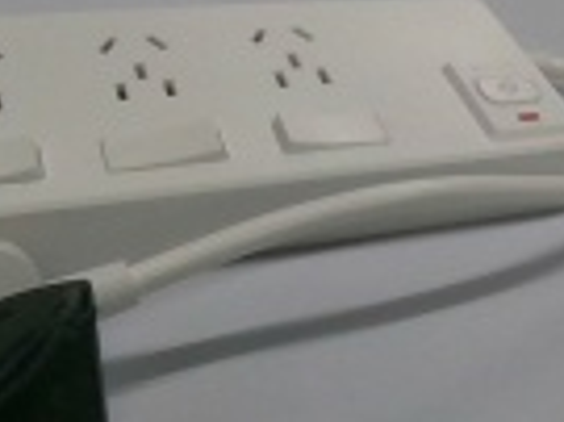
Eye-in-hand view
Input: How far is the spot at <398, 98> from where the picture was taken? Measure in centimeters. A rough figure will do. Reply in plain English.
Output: The spot at <398, 98> appears at a camera distance of 26 centimeters.
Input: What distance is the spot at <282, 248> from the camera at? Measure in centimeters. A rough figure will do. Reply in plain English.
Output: The camera depth at the spot at <282, 248> is 25 centimeters.
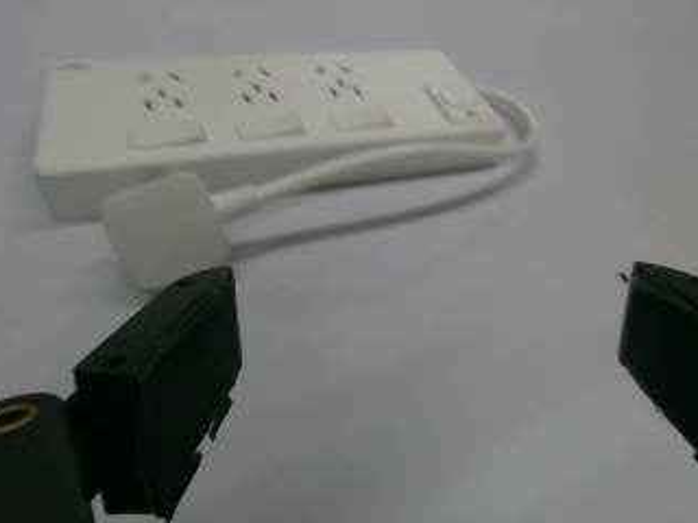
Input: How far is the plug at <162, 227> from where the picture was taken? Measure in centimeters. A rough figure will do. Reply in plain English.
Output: The plug at <162, 227> appears at a camera distance of 17 centimeters.
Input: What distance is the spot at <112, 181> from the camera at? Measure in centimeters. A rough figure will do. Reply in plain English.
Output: The camera depth at the spot at <112, 181> is 20 centimeters.
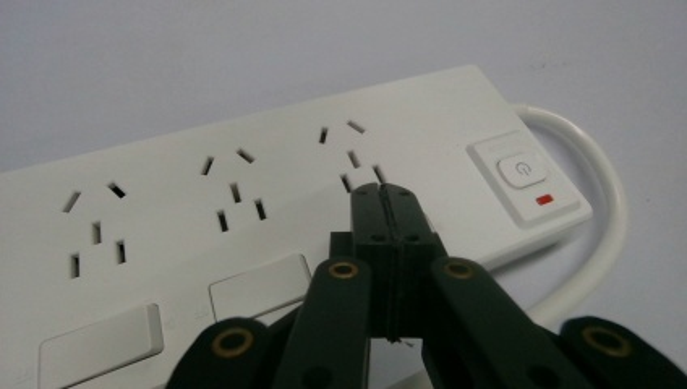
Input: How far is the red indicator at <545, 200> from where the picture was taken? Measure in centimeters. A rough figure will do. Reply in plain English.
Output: The red indicator at <545, 200> appears at a camera distance of 13 centimeters.
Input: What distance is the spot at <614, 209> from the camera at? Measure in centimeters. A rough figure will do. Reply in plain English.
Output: The camera depth at the spot at <614, 209> is 14 centimeters.
